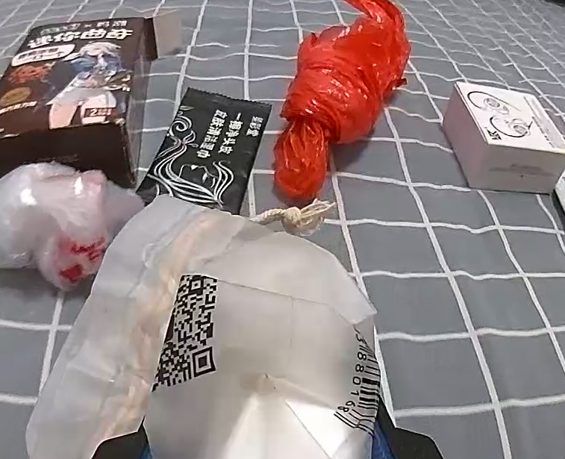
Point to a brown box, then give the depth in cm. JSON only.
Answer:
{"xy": [66, 98], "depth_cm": 22.4}

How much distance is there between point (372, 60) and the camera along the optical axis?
28.0cm

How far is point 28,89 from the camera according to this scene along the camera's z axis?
9.07 inches

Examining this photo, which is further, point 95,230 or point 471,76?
point 471,76

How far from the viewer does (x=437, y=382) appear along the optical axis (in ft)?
0.601

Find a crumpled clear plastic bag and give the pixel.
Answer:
(43, 226)

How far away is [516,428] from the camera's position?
0.547ft

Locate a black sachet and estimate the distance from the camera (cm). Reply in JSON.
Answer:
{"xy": [205, 151], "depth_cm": 27.3}

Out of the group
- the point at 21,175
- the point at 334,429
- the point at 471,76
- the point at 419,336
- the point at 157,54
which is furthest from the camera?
the point at 471,76

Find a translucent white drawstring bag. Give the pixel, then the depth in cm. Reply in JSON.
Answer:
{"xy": [223, 367], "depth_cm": 8.5}

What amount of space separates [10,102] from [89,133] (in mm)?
62

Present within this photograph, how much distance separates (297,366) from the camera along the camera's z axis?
90 mm

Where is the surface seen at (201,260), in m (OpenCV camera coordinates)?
(-0.019, 0.007, 0.108)

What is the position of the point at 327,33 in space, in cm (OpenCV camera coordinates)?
(2.9, -12.7, 27.7)

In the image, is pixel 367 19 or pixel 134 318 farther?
pixel 367 19

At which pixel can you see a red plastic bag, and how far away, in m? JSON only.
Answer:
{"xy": [342, 84], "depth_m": 0.255}

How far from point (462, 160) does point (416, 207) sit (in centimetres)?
6.3

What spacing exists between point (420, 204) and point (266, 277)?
186 millimetres

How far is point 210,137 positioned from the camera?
284 mm

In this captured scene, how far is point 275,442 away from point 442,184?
0.764 feet

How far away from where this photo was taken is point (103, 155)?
224 mm

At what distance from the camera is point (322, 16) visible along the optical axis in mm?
466
